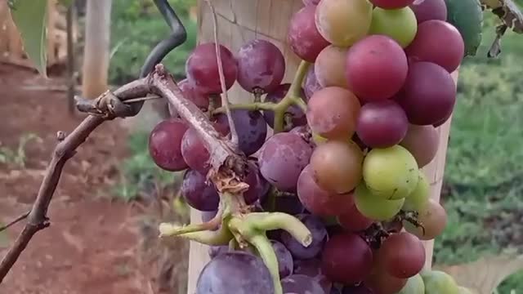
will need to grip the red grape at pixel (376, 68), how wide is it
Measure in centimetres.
2.3
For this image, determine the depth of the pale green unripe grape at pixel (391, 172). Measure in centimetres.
47.0
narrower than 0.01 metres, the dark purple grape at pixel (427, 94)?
No
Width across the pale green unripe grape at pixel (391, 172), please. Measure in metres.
0.020
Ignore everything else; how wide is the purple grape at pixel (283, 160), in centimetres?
2.1
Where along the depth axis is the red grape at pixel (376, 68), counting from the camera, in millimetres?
467
